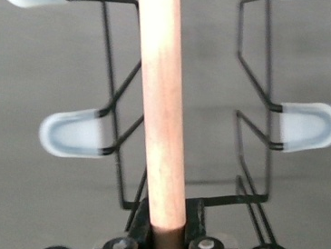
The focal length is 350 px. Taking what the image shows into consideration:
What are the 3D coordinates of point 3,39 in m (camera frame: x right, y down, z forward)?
(-0.185, -0.097, 0.410)

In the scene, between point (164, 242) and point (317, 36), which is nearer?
point (164, 242)

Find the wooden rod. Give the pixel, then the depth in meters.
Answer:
[158,62], 0.116 meters

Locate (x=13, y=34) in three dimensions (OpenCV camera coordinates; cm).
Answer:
(-17.2, -10.3, 40.7)

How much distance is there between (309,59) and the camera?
0.364m

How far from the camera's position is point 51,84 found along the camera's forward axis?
16.39 inches

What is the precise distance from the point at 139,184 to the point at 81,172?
2.86 inches

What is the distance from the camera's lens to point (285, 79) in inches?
14.73

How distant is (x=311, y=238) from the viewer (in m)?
0.423

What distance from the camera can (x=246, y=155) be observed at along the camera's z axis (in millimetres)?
406

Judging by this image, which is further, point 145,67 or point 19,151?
point 19,151

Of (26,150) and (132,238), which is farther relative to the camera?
(26,150)

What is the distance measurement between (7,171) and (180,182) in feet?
1.267

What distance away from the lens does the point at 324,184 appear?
1.316ft

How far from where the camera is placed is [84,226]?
1.525 feet

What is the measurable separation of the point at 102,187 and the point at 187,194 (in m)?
0.105

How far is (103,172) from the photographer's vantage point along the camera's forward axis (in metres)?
0.439

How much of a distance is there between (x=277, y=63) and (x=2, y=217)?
0.396 m
